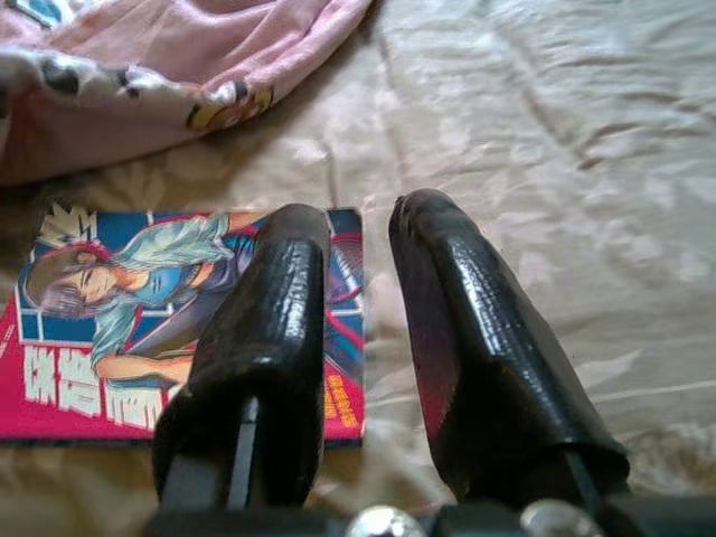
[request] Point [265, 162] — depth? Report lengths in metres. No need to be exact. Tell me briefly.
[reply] Its depth is about 0.35 meters.
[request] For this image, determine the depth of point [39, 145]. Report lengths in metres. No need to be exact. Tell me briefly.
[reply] Somewhere near 0.29 meters.
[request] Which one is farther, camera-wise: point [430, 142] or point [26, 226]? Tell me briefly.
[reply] I think point [430, 142].
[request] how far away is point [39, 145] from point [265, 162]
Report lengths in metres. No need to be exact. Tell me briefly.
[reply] About 0.15 meters apart.
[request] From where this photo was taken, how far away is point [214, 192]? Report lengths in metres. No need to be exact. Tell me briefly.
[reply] The camera is 0.33 meters from point [214, 192].
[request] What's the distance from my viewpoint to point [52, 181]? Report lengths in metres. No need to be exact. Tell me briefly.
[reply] Point [52, 181] sits about 0.32 meters away.
